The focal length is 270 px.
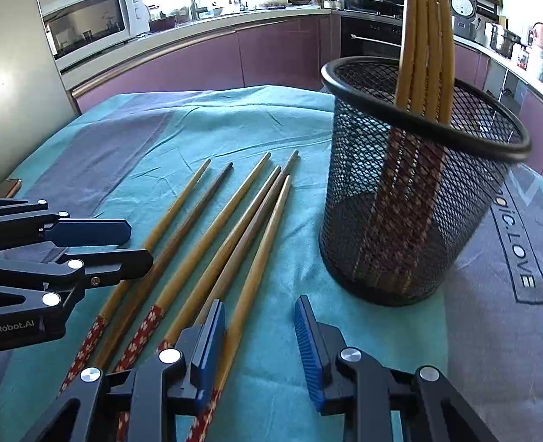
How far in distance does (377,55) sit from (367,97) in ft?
7.521

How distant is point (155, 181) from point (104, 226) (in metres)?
0.066

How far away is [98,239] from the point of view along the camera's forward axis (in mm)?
144

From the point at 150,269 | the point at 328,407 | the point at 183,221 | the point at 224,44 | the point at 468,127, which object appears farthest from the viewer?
the point at 224,44

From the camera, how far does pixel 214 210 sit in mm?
172

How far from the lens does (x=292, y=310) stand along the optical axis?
123mm

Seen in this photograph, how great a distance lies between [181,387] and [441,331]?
0.397 feet

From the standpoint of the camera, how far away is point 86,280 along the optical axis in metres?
0.099

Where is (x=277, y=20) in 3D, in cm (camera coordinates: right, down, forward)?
(4.8, -105.3, 110.6)

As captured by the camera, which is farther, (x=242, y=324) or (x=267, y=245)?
(x=267, y=245)

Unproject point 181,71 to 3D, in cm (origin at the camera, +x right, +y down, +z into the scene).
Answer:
(-27.9, -48.6, 72.4)

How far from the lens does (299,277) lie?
0.135m

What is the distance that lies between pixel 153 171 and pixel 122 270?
0.379ft

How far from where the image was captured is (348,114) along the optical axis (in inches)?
3.34

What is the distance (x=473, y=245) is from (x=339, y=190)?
114 millimetres

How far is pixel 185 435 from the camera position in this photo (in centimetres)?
8.1

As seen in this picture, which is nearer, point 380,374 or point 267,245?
point 380,374

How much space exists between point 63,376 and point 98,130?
0.993ft

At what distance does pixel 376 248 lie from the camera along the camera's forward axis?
0.341 ft

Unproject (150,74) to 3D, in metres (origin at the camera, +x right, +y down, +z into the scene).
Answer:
(-0.337, -0.428, 0.624)

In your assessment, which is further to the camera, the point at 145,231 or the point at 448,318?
the point at 145,231

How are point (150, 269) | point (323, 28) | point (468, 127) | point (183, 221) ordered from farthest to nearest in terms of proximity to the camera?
point (323, 28)
point (183, 221)
point (150, 269)
point (468, 127)

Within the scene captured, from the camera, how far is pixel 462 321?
0.354ft
